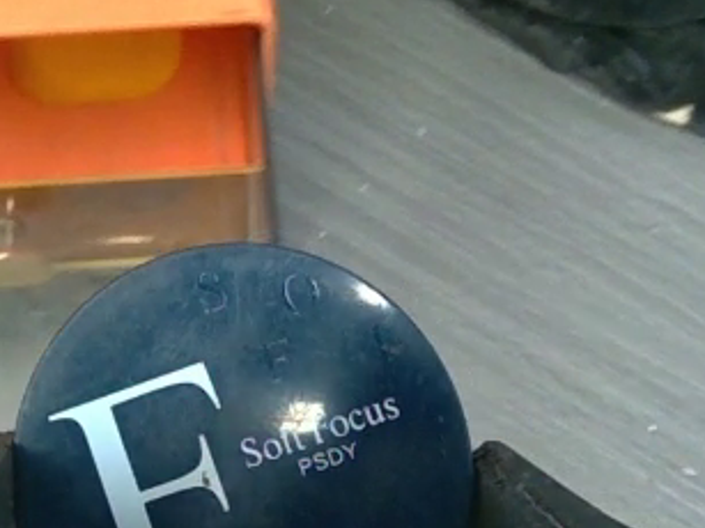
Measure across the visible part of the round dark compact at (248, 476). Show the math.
True size ≈ 6.1 cm
Opposite edges: (17, 476), (471, 476)
Size in the image = 471 − 17 = 454 px
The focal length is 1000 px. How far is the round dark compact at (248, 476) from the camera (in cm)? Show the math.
Distance = focal length × true size ÷ size in the image = 1000 × 6.1 ÷ 454 = 13.4 cm
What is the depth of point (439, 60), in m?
0.430
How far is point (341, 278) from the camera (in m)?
0.133
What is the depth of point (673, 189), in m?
0.418
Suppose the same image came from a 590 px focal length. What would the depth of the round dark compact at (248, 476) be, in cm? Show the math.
Distance = focal length × true size ÷ size in the image = 590 × 6.1 ÷ 454 = 7.9 cm
